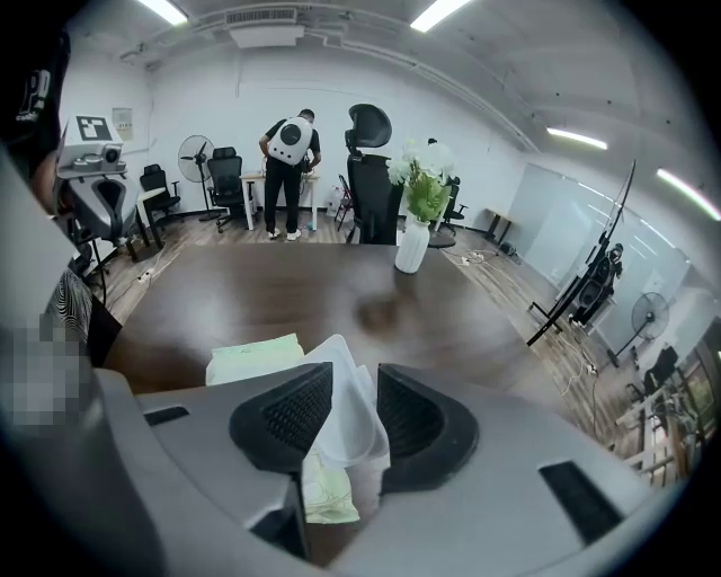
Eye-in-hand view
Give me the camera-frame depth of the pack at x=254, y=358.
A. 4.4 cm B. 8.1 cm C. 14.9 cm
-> C. 14.9 cm
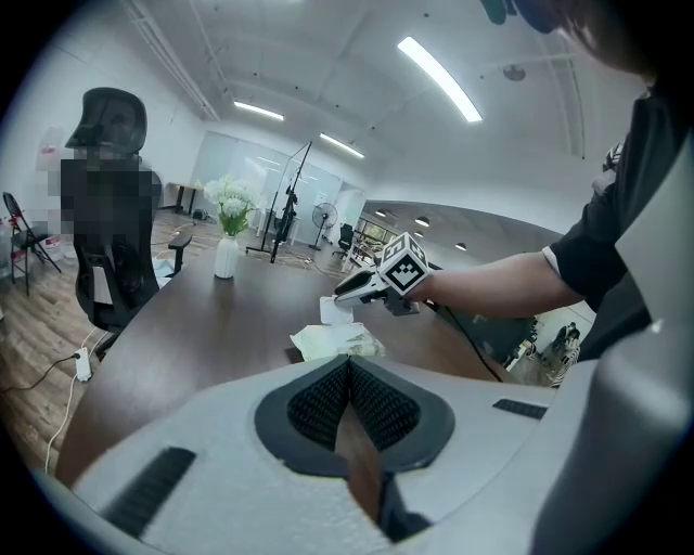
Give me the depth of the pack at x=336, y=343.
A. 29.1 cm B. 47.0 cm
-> A. 29.1 cm
